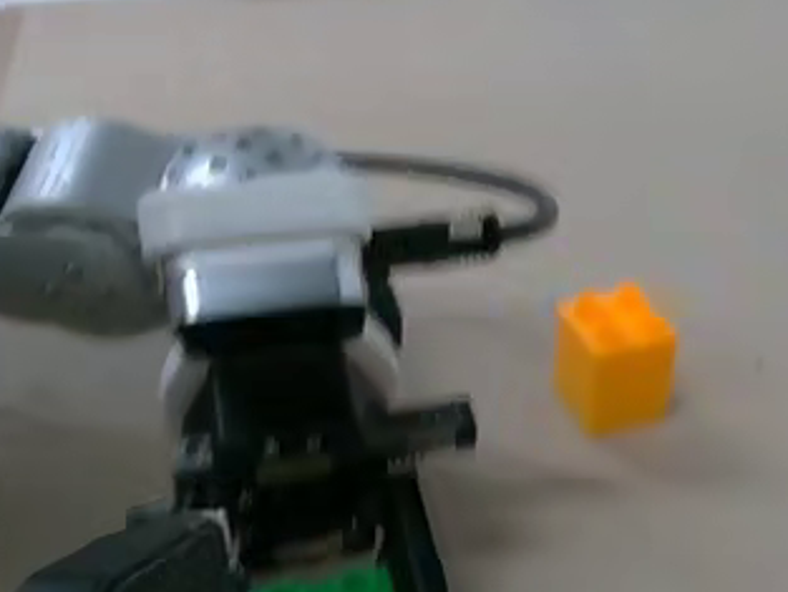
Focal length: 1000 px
The orange-yellow studded cube measures 3.9 cm across.
The orange-yellow studded cube is at a depth of 33.1 cm.
